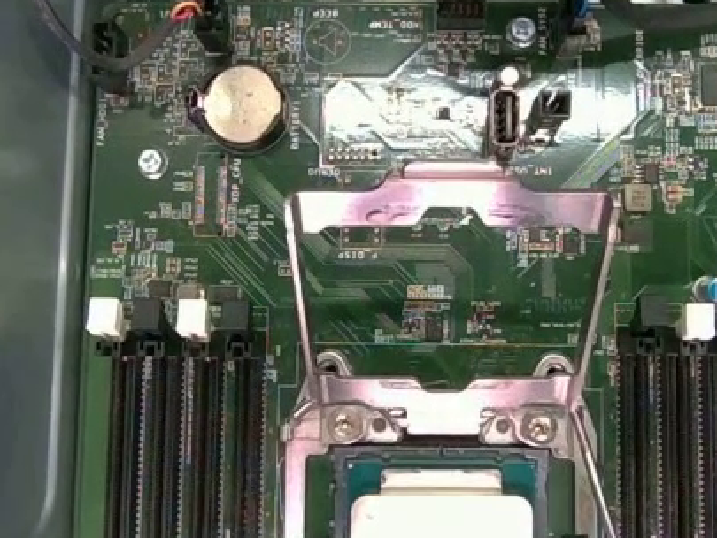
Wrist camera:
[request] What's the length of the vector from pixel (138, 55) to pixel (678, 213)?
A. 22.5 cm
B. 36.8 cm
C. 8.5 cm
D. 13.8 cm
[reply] D. 13.8 cm
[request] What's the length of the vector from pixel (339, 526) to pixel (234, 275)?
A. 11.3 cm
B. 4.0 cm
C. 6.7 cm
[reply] C. 6.7 cm
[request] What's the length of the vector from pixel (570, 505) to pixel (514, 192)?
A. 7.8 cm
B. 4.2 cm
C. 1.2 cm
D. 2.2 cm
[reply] A. 7.8 cm
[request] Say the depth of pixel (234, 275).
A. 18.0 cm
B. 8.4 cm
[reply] A. 18.0 cm
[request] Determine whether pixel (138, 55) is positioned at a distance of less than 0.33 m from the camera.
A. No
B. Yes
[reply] B. Yes
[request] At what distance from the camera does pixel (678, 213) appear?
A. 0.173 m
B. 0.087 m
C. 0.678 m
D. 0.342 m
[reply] A. 0.173 m
